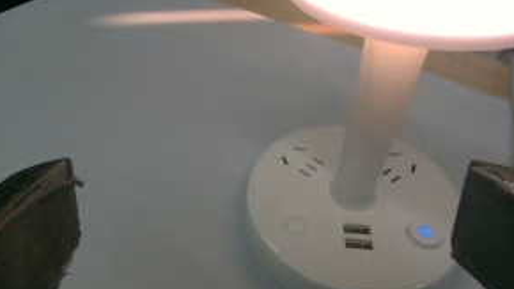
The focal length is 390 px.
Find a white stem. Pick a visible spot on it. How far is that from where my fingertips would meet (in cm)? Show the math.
Where the fingertips would meet: pixel (254, 181), depth ≈ 11.2 cm
White stem: pixel (390, 61), depth ≈ 14.2 cm
Ahead = object depth - fingertip depth = 14.2 - 11.2 = 3.0 cm
Right of the fingertips ≈ 5.3 cm
Down from the fingertips ≈ -4.2 cm
Distance = sqrt(ahead^2 + right^2 + down^2) = sqrt(3.0^2 + 5.3^2 + (-4.2)^2) = 7.4 cm
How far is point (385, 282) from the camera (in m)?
0.17
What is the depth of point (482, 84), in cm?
33.0
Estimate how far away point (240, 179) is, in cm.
25.9
